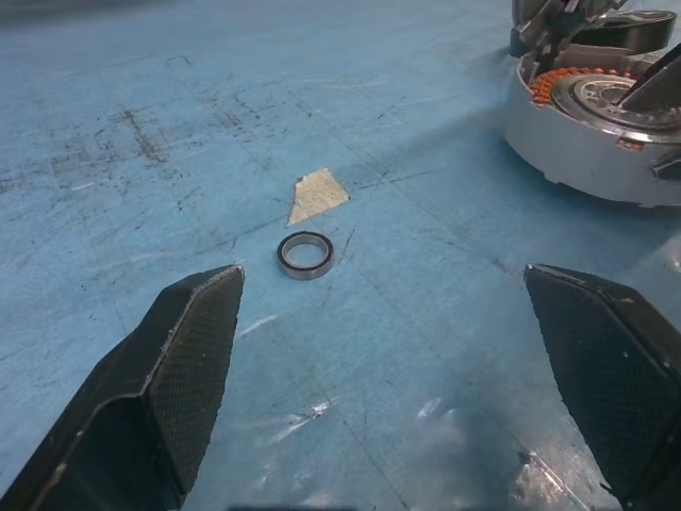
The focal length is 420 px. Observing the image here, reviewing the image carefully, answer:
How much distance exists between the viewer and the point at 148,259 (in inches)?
5.91

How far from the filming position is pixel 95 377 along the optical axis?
0.061 meters

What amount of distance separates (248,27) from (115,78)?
108 millimetres

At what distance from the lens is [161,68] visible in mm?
259

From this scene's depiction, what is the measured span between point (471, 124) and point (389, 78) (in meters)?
0.065

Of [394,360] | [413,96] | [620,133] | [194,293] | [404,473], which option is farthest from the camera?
[413,96]

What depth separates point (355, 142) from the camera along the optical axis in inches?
7.97

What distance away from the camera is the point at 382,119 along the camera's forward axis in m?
0.217

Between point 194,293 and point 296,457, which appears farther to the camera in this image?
point 296,457

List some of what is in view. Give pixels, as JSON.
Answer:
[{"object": "small metal ring", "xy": [305, 254]}]

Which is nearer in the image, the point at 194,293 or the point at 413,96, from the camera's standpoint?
the point at 194,293

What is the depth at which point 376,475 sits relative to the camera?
10.1 centimetres

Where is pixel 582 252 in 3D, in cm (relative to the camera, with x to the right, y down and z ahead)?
(8.8, -0.2, 15.3)

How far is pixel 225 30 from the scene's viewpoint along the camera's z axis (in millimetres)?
302

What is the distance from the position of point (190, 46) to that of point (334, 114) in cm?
13.5

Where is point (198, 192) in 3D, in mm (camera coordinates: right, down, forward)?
(-60, -28, 177)

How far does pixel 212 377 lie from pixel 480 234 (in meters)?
0.113

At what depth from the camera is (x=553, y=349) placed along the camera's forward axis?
0.298 ft
